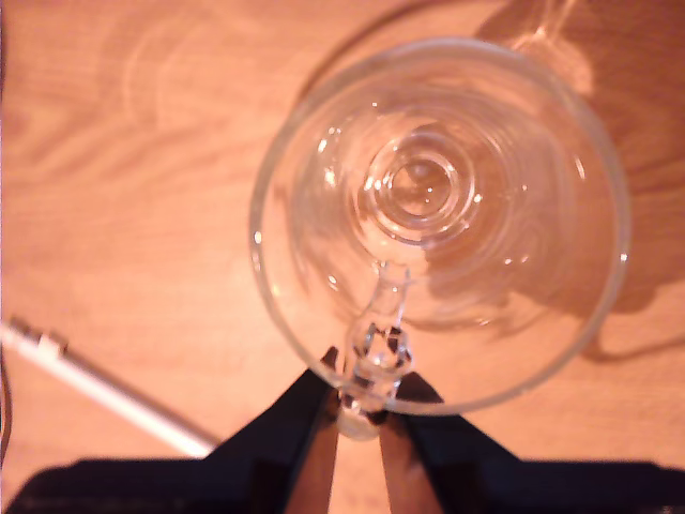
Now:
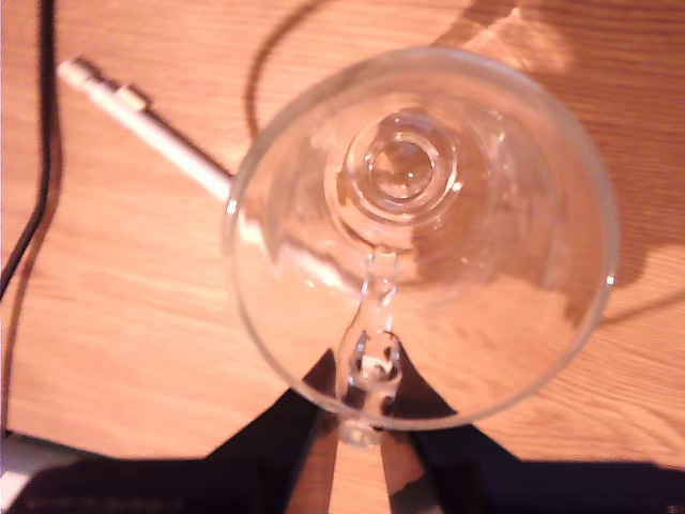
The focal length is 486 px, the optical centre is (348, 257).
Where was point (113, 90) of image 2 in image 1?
[37, 340]
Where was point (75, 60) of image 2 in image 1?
[9, 322]
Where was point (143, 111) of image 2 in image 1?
[62, 353]
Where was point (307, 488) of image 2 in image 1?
on the gripper
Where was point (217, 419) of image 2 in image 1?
out of view
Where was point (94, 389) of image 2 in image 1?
out of view
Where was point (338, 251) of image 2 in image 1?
hidden
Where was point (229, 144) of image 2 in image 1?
[128, 367]
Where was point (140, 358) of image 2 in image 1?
out of view
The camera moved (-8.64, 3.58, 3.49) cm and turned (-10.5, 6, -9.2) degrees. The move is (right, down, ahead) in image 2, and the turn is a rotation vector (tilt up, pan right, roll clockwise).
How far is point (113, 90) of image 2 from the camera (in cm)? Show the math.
Same point in image 1: (37, 340)
Lens distortion: small
With the camera's turn undone = (37, 340) rotated by (10.5, -6, 9.2) degrees = (-41, 195)
Parallax in x = -41 − 113 = -154 px
Pixels from centre = -41 − 348 = -389 px
Depth = (focal length × move right − pixels from centre × move ahead) / parallax = (486 × (-8.64) − (-389) × 3.49) / (-154) = (-4199.04 − (-1357.61)) / (-154) = -2841.43 / (-154) = 18.5 cm
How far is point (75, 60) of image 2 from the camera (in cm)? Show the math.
Same point in image 1: (9, 322)
Lens distortion: small
With the camera's turn undone = (9, 322) rotated by (10.5, -6, 9.2) degrees = (-73, 170)
Parallax in x = -73 − 75 = -148 px
Pixels from centre = -73 − 348 = -421 px
Depth = (focal length × move right − pixels from centre × move ahead) / parallax = (486 × (-8.64) − (-421) × 3.49) / (-148) = (-4199.04 − (-1469.29)) / (-148) = -2729.75 / (-148) = 18.4 cm
